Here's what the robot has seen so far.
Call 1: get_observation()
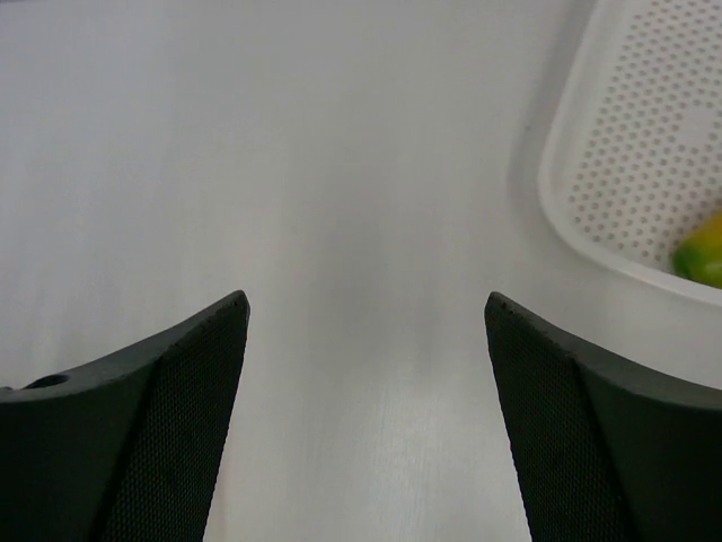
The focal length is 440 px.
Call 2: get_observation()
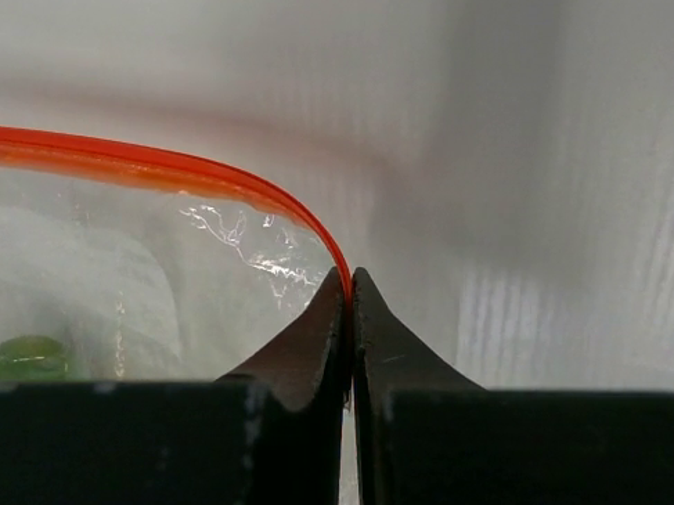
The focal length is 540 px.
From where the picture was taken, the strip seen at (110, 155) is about 19.5 centimeters away.
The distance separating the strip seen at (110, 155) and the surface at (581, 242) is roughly 15.9 centimeters.
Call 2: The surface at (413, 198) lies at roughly 16.0 centimeters from the camera.
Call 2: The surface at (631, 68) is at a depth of 12.7 centimeters.
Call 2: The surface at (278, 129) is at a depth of 16.9 centimeters.
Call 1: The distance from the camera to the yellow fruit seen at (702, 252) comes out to 35.3 centimeters.
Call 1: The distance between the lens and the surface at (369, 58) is 51.6 centimeters.
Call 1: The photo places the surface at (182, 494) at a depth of 9.3 centimeters.
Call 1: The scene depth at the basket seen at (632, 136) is 42.7 centimeters.
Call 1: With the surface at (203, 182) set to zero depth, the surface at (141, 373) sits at -44.4 centimeters.
